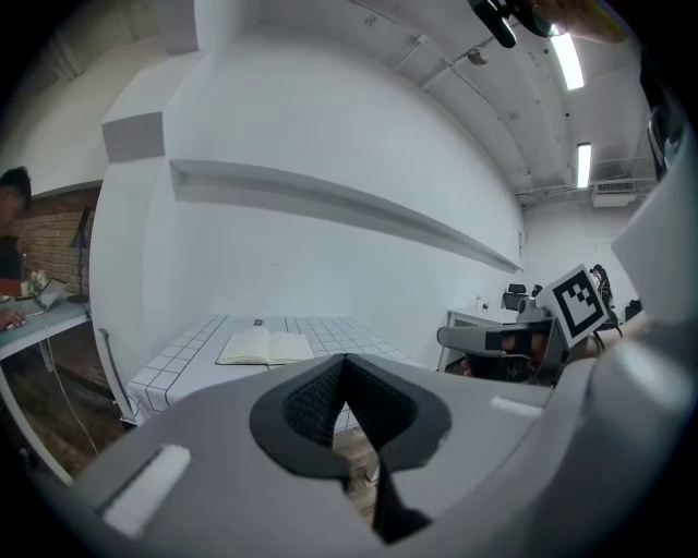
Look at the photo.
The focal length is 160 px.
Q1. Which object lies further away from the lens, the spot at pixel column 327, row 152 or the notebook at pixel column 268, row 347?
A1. The spot at pixel column 327, row 152

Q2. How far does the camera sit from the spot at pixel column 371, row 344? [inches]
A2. 25 in

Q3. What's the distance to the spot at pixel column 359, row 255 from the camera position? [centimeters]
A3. 101 cm

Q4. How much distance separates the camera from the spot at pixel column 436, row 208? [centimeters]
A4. 110 cm

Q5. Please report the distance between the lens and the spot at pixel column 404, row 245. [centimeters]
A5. 116 cm

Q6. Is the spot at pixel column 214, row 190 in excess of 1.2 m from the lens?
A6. No

